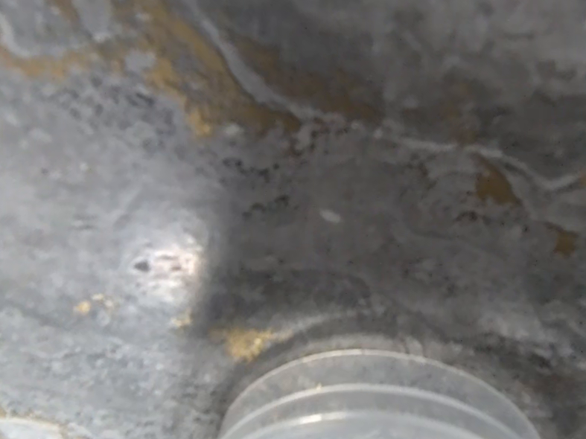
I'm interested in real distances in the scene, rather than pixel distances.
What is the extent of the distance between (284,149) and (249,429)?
47mm

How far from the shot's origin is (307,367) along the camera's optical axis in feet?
0.269

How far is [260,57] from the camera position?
0.062 m

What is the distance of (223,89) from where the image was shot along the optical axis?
0.064 meters

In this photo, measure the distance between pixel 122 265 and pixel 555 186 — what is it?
63 millimetres

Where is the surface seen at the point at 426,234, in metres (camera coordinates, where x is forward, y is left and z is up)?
(0.067, -0.019, -0.002)

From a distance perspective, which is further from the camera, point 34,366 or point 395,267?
point 34,366

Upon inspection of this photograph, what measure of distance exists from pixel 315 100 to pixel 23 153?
4.2 centimetres

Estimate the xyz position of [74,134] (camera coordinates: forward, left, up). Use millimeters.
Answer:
(72, 28, 10)

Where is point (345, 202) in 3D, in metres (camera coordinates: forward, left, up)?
(0.067, -0.007, 0.002)

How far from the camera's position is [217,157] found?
0.225 feet

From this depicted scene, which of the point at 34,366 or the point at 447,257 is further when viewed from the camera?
the point at 34,366

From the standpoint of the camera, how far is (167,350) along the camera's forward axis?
3.39 inches

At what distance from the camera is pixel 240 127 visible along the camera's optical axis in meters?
0.066

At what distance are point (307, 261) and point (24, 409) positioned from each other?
0.210 ft

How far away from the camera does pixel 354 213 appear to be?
68 mm

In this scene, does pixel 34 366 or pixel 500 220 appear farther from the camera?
pixel 34 366

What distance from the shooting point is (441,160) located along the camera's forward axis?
62 mm

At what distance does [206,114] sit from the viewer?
0.218 feet

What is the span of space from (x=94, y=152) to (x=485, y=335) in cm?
6.1
